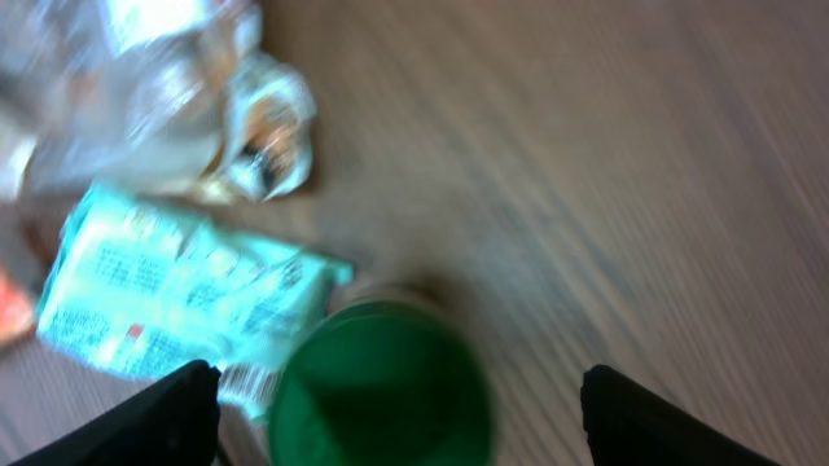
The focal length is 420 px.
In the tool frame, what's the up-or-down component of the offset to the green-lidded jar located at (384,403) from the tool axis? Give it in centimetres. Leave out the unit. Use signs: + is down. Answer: 2.0
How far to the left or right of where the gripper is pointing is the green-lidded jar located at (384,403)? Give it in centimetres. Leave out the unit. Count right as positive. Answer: -0.7
